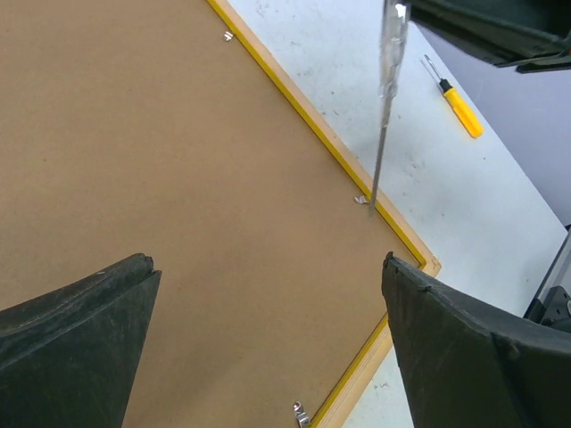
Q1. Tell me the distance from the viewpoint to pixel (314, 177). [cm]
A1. 35.8 centimetres, roughly.

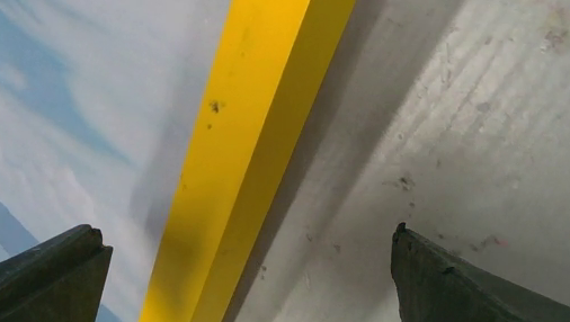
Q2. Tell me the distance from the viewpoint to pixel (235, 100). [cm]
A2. 12.7 centimetres, roughly.

